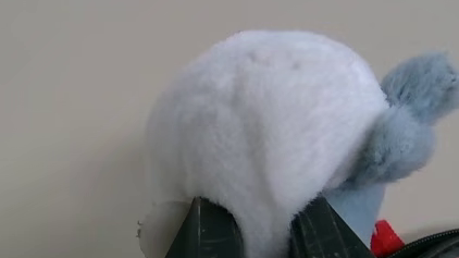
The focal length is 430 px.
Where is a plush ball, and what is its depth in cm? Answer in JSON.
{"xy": [263, 126], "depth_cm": 7.6}
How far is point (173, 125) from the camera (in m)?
0.088
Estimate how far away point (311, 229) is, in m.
0.072
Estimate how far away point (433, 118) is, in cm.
8.9
